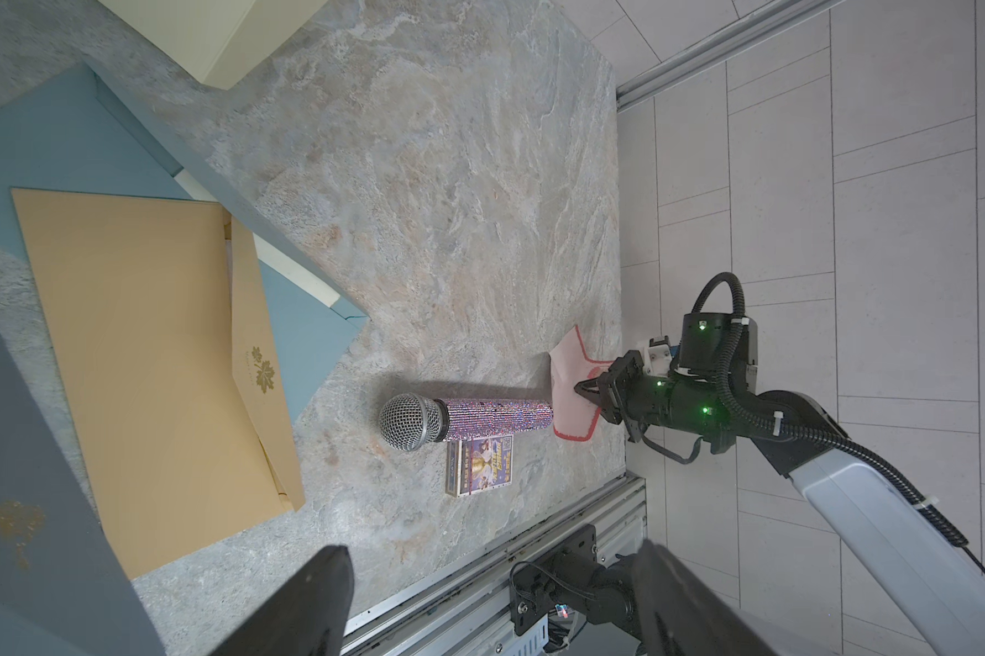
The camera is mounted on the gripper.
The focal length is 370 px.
### Current distance from fingertips to the paper at (129, 258) in mm? Digits only.
280

